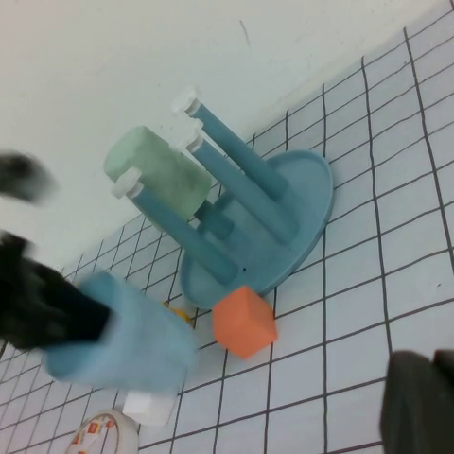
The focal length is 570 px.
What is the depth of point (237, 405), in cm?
37.6
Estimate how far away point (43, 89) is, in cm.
57.1
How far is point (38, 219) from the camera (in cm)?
69.4
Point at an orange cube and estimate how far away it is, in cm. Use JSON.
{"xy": [244, 330], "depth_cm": 37.7}
